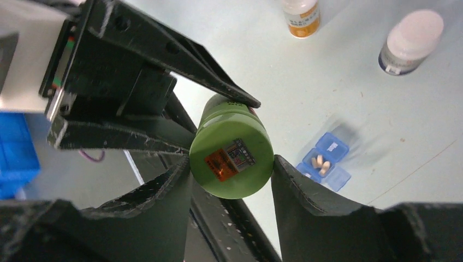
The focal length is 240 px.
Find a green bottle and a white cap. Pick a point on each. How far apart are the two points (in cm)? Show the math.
Green bottle: pixel (230, 150), depth ≈ 13.2 cm
White cap: pixel (414, 38), depth ≈ 24.8 cm
Difference across the image ≈ 22.4 cm
Depth difference = 24.8 - 13.2 = 11.6 cm
Straight-line distance = sqrt(difference across the image^2 + depth difference^2) = sqrt(22.4^2 + 11.6^2) = 25.2 cm
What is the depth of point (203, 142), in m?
0.131
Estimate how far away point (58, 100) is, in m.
0.140
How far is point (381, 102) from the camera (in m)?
0.328
